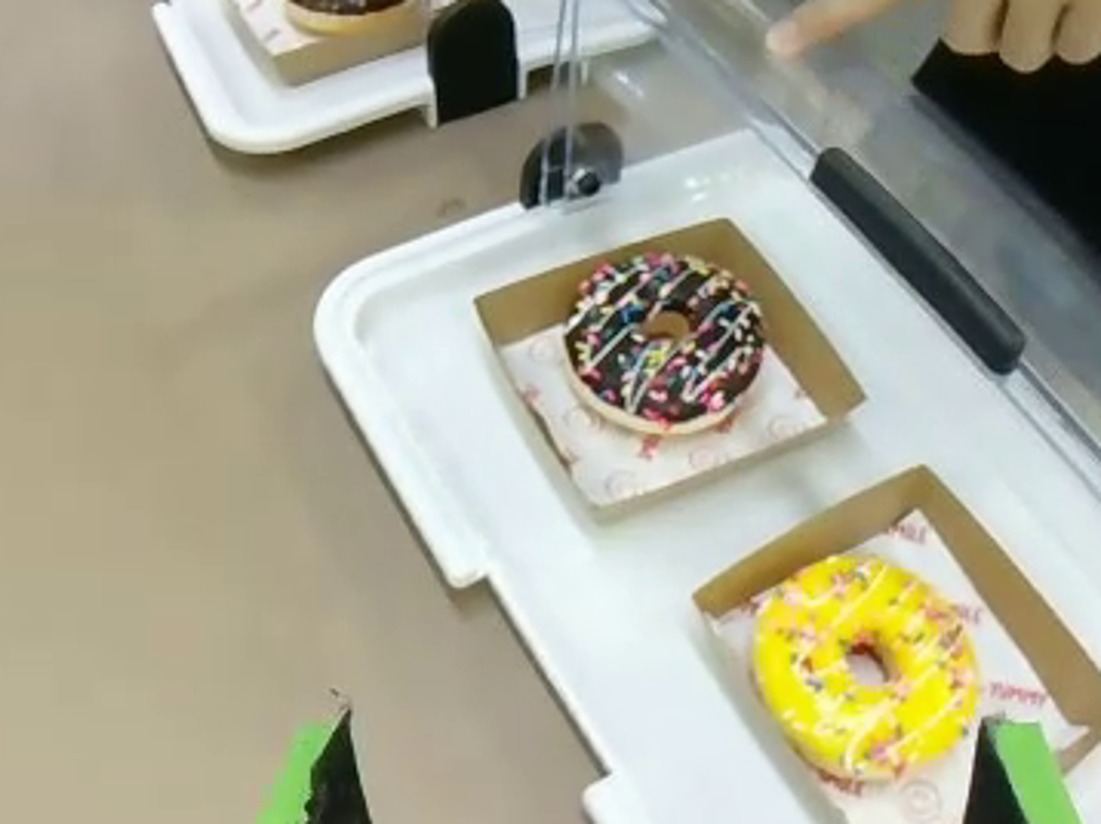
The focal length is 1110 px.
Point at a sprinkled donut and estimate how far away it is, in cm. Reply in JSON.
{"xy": [665, 330], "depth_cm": 51.4}
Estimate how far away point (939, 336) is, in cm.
56.7
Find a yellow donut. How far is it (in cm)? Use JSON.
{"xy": [859, 730], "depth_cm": 40.8}
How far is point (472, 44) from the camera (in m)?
0.602
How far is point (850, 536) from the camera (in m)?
0.477
